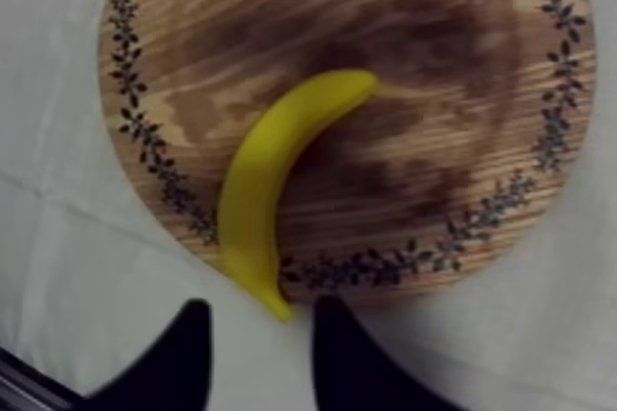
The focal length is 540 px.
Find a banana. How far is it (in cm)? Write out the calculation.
Position in the image: (327, 96)
Opposite edges: (243, 287), (322, 74)
Size in pixels = √((322 - 243)² + (287 - 74)²) = 227 px
Physical size ≈ 12.6 cm
Distance from the camera = focal length × physical size / size in pixels = 540 × 12.6 / 227 = 30.0 cm
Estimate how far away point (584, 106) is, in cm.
27.3
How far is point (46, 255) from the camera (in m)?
0.37
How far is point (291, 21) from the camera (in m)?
0.31
